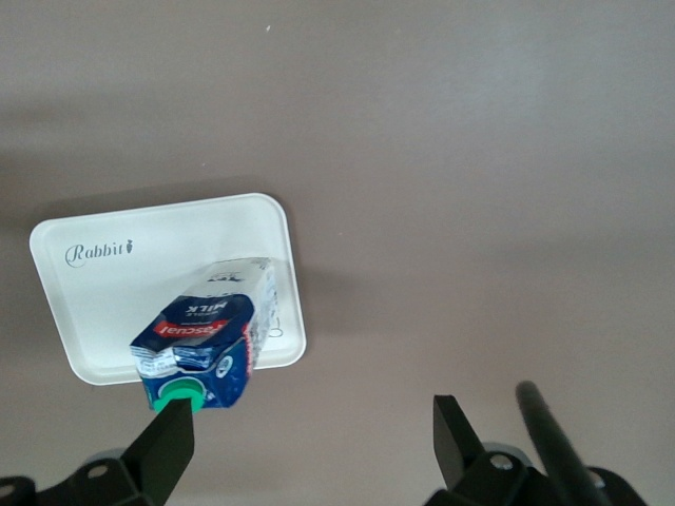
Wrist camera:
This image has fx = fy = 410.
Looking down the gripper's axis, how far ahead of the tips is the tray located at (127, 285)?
32.9 centimeters
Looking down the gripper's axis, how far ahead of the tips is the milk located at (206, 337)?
15.1 centimeters
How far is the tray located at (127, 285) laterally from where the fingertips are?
Left by 24.3 centimeters
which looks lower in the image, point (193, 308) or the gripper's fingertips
The gripper's fingertips
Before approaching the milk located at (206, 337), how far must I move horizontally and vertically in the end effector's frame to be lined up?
Left by 9.1 centimeters / down by 2.2 centimeters
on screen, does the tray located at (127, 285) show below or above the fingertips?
Above
